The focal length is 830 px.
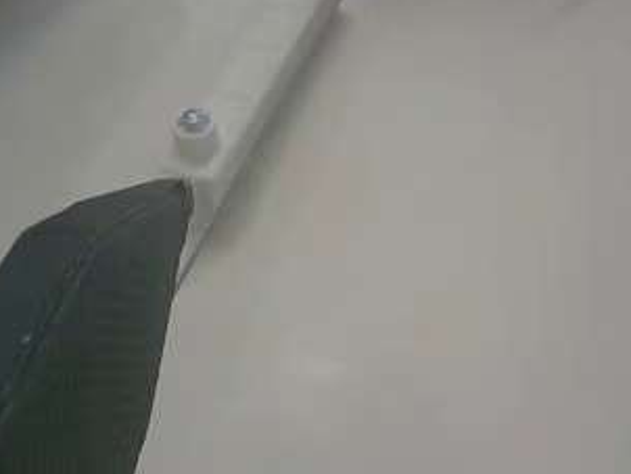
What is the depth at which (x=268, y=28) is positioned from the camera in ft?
0.99

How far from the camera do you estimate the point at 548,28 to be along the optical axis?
322 mm

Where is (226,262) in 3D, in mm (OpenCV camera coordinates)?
(-26, 7, 251)

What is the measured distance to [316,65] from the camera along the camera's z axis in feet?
1.00

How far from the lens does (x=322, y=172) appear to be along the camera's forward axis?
0.888ft

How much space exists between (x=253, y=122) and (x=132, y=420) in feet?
0.65

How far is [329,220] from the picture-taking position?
0.26m

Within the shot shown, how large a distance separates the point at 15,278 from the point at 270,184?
0.639 ft

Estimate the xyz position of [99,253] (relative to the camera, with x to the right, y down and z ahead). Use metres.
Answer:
(-0.019, 0.001, 0.077)

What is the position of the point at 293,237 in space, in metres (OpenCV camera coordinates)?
(-0.006, 0.000, 0.256)

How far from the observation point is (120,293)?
81 mm

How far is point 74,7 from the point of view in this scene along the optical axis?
31.9 cm

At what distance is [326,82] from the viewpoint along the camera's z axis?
29.8cm

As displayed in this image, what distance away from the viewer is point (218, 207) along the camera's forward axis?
0.859ft
